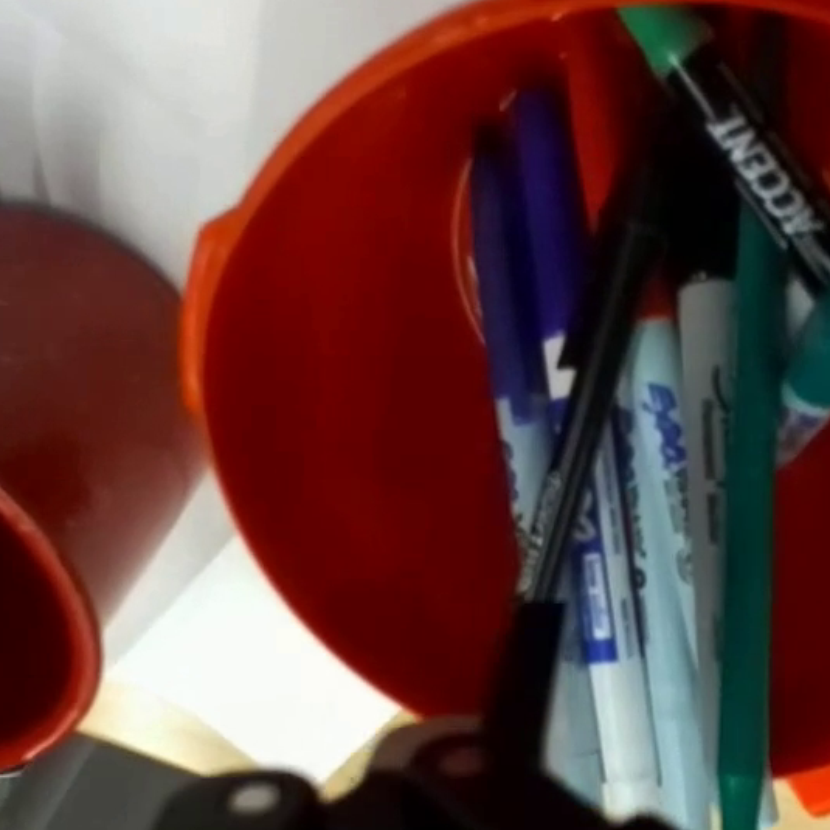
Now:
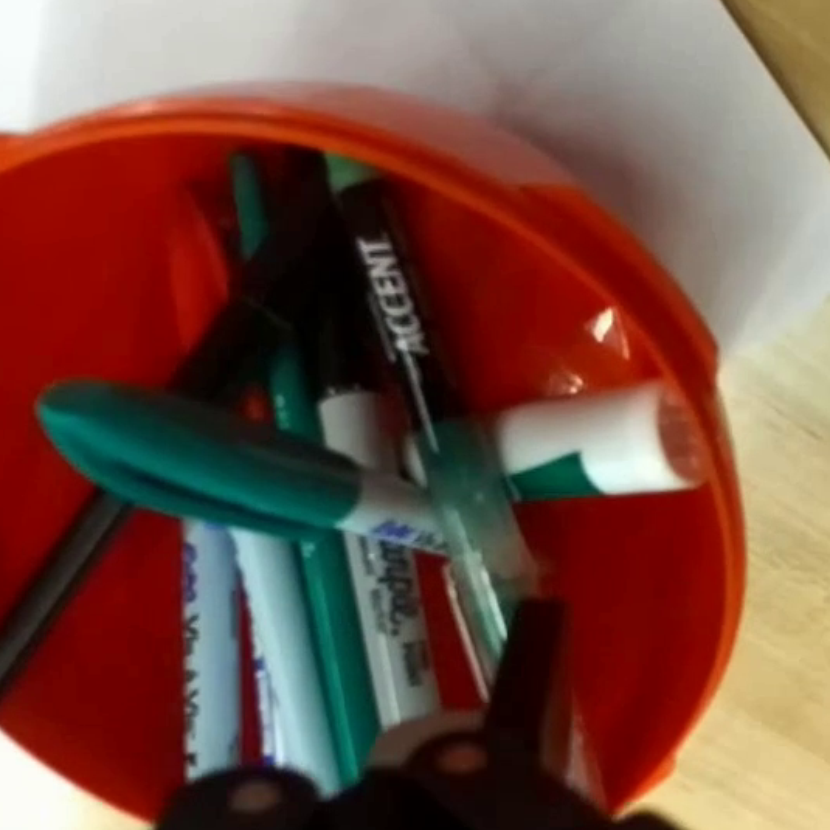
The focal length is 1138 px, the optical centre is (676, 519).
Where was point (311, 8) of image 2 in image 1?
out of view
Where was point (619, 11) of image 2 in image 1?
out of view
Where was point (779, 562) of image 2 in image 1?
out of view
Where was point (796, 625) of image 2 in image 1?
out of view
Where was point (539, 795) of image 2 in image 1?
on the gripper
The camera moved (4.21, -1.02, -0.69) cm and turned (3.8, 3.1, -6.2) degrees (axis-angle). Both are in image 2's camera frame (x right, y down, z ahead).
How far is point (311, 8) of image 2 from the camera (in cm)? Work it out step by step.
Same point in image 1: out of view, so can't triangulate
Estimated depth: about 21.0 cm
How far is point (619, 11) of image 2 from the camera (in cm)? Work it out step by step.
Same point in image 1: out of view, so can't triangulate
Estimated depth: about 20.4 cm
